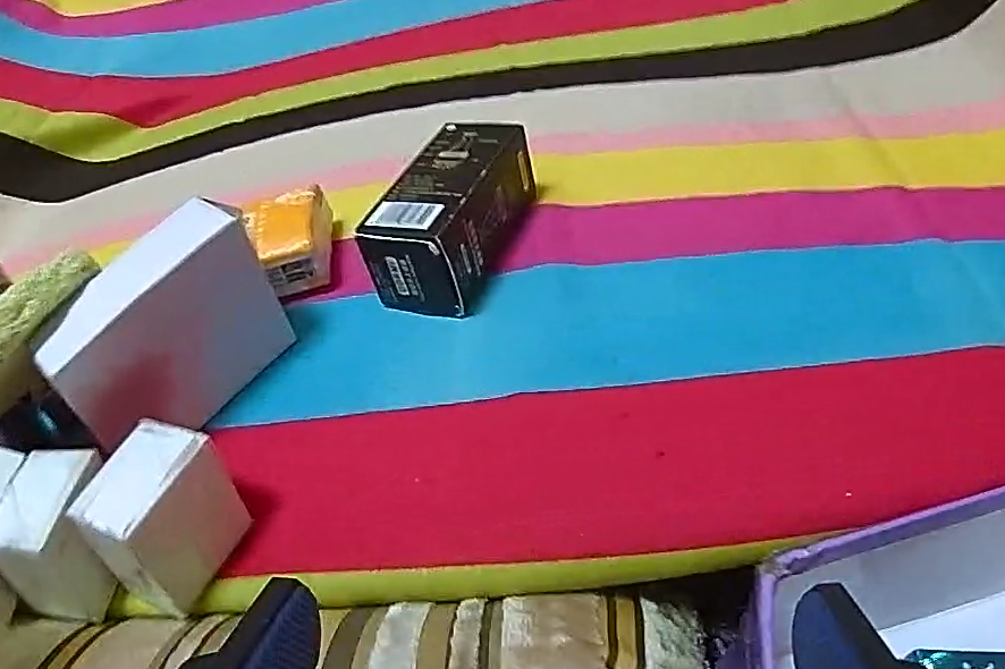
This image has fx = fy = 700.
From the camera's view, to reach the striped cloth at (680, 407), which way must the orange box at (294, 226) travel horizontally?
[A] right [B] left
A
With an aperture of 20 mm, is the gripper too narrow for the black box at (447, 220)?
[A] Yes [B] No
A
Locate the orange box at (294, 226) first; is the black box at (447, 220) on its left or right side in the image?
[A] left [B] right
B
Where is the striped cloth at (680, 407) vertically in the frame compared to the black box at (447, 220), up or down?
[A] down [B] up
A
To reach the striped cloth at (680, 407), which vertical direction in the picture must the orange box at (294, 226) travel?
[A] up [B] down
B
